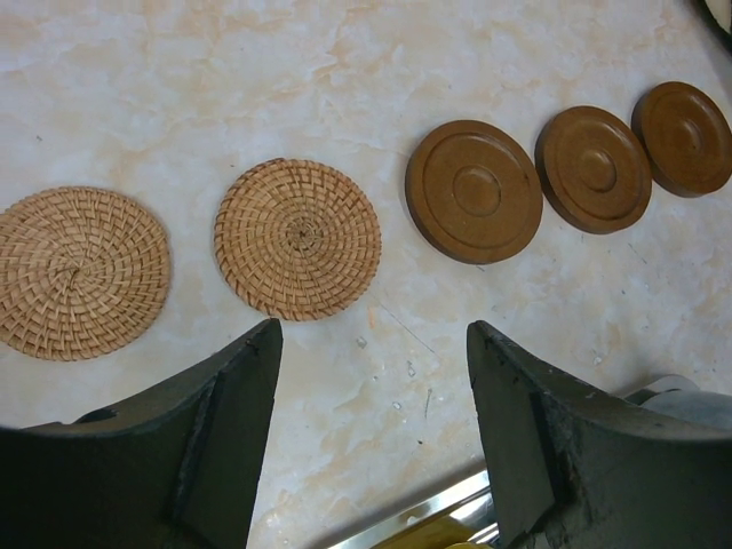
will need to grip the woven coaster near column 299, row 237, how wide is it
Answer in cm. A rough figure will do. Answer in a sentence.

The woven coaster near column 299, row 237 is approximately 11 centimeters in width.

Say the depth of the wooden coaster near column 593, row 168. Answer in cm. A rough figure will do. Answer in a sentence.

The wooden coaster near column 593, row 168 has a depth from the camera of 37 centimeters.

